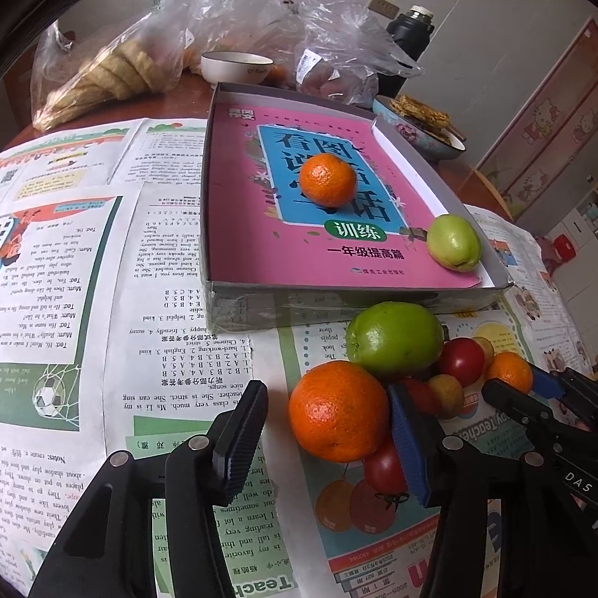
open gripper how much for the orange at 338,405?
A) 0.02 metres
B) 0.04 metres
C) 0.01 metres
B) 0.04 metres

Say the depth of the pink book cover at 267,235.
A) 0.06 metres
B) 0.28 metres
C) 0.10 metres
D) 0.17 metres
D) 0.17 metres

